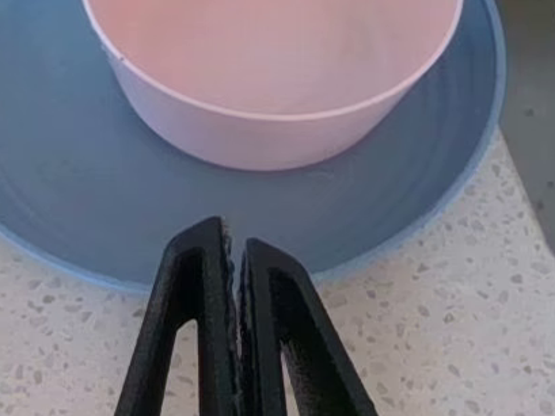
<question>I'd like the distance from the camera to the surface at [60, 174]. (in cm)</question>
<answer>29.0</answer>
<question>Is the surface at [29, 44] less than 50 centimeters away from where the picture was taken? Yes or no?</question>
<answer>yes</answer>
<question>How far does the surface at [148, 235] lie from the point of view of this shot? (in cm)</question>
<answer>27.9</answer>
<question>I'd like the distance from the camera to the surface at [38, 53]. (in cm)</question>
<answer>31.8</answer>
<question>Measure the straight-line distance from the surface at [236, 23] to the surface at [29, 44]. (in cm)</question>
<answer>7.6</answer>
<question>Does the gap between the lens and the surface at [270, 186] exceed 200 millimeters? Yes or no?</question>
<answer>yes</answer>
